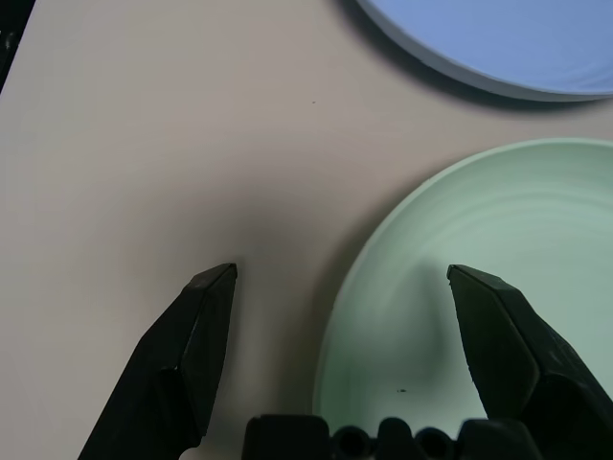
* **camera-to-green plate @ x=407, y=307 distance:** 137mm
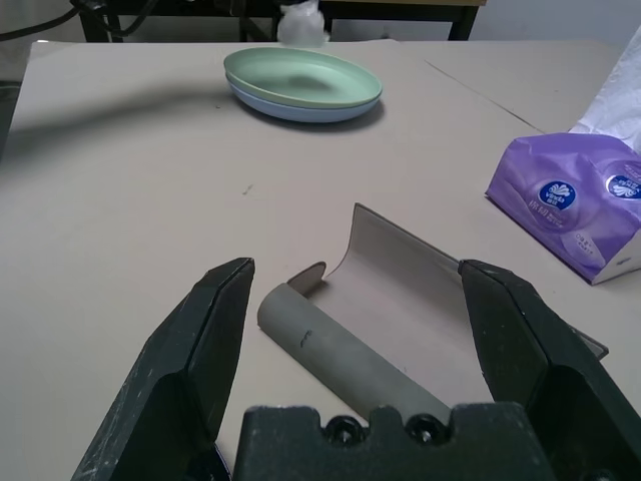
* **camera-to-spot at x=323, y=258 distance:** 282mm
